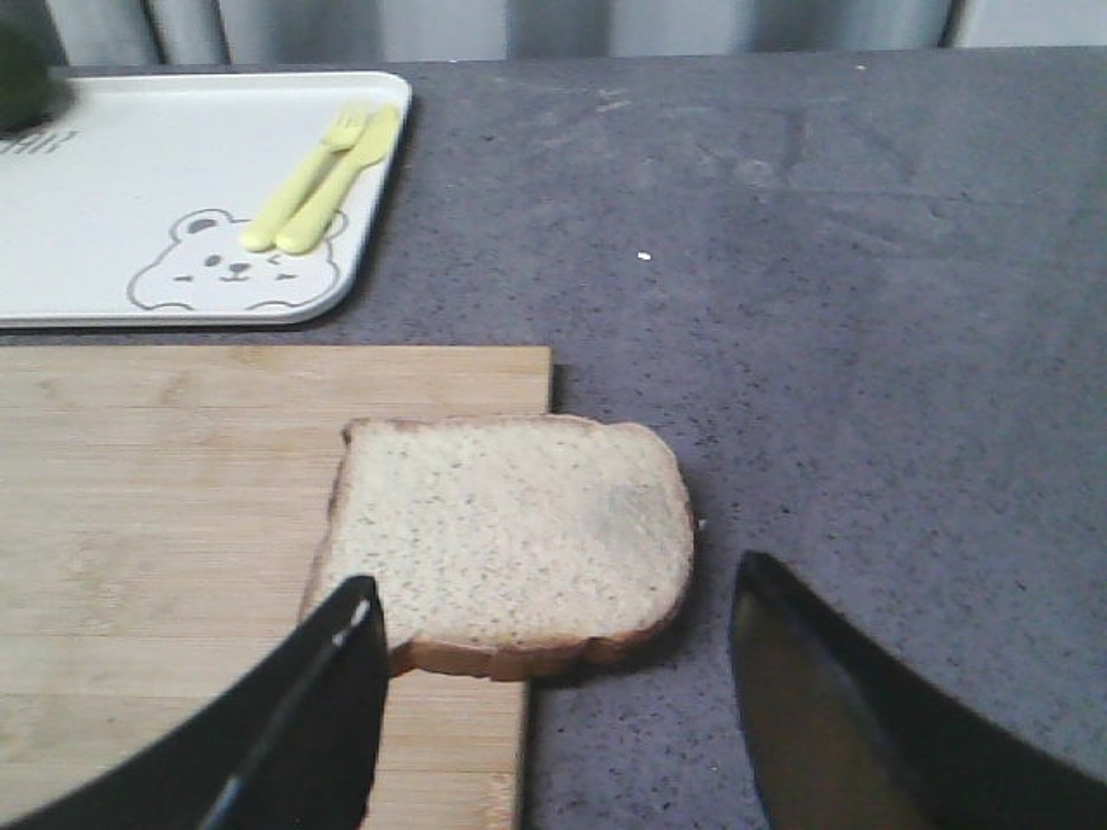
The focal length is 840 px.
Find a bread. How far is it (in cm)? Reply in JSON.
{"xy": [524, 543], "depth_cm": 30.9}
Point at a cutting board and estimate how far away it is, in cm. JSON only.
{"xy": [166, 471], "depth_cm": 36.2}
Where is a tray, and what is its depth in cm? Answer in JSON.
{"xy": [132, 194], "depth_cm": 54.1}
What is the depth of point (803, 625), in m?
0.091
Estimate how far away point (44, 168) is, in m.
0.568
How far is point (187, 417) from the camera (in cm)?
38.3
